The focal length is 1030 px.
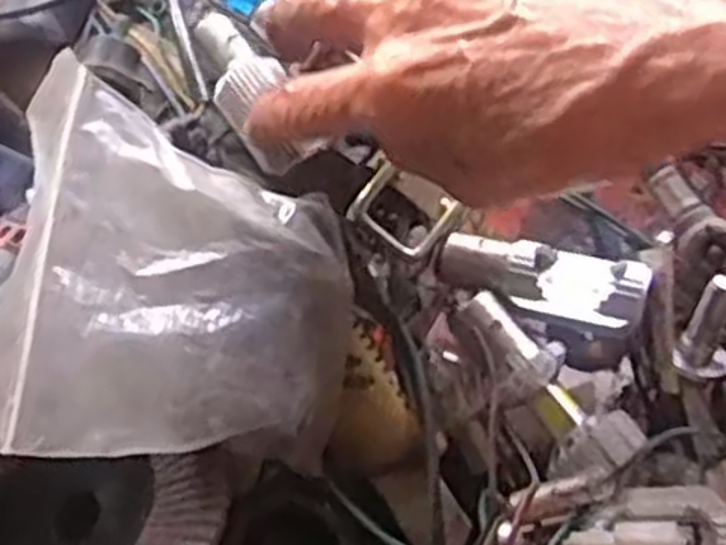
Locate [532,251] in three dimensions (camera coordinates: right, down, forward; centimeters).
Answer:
(5.8, -0.7, 34.9)

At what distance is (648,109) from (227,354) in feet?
0.434

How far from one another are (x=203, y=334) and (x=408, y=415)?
8.3cm

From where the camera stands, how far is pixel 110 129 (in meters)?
0.274

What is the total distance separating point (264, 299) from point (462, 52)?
9.0 cm

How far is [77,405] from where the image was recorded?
25.9 cm

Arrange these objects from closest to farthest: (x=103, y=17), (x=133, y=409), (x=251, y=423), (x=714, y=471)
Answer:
(x=133, y=409)
(x=251, y=423)
(x=714, y=471)
(x=103, y=17)

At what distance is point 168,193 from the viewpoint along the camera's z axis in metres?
0.281

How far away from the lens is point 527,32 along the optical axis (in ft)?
0.912

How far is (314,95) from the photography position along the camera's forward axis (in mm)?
306

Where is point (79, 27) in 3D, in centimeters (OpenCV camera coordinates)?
(-10.9, -9.4, 39.1)

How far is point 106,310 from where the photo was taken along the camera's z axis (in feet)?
0.870

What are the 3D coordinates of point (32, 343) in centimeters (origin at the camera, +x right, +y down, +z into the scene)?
(-8.0, 1.7, 24.9)

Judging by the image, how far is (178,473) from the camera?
0.302 meters

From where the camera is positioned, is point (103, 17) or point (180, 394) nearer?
point (180, 394)

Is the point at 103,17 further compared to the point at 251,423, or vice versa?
the point at 103,17

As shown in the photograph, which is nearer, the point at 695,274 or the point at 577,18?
the point at 577,18

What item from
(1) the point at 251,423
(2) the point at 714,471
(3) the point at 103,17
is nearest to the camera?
(1) the point at 251,423

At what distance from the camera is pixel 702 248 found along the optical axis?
342mm

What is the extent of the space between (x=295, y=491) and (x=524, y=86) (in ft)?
0.472

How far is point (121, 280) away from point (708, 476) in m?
0.195

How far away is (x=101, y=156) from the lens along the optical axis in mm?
272

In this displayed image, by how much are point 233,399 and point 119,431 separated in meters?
0.036
